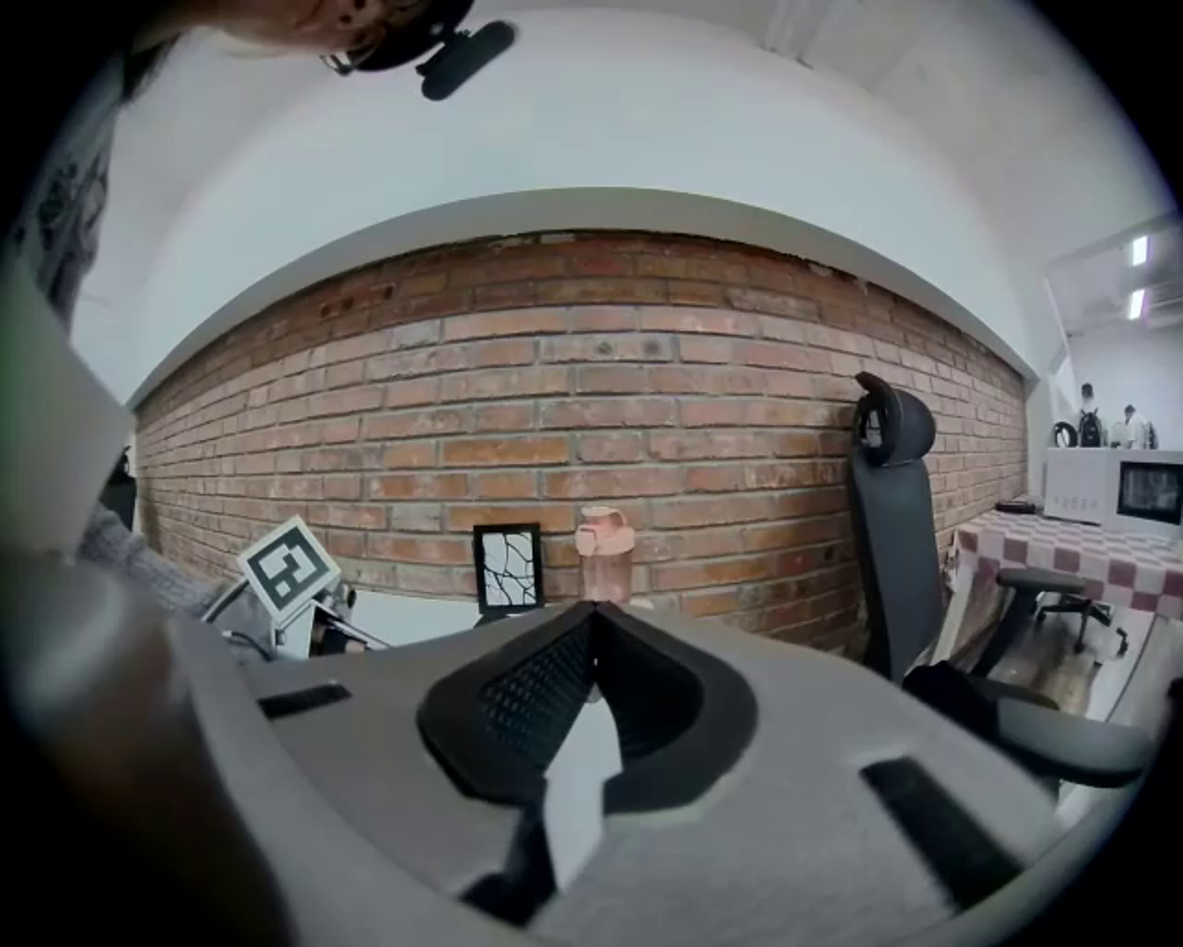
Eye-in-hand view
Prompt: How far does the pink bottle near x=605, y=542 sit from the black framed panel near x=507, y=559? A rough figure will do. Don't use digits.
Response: one hundred eighty-four millimetres

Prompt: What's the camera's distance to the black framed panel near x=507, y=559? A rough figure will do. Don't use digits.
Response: four hundred thirty-seven millimetres

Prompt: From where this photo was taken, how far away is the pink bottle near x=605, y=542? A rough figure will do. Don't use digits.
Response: three hundred sixty-two millimetres

